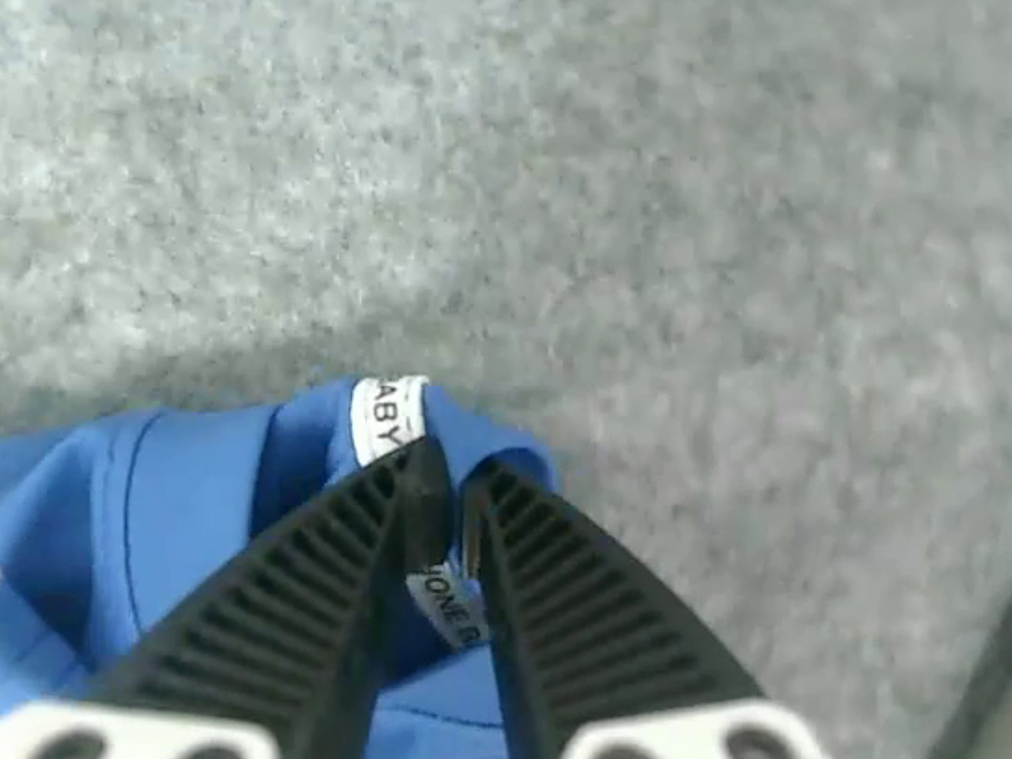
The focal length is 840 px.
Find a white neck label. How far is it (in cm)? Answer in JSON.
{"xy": [386, 420], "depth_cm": 12.8}
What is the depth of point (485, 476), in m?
0.12
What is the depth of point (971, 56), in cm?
13.6
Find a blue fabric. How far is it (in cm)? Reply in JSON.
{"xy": [116, 496], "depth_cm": 12.4}
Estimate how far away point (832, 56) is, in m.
0.14
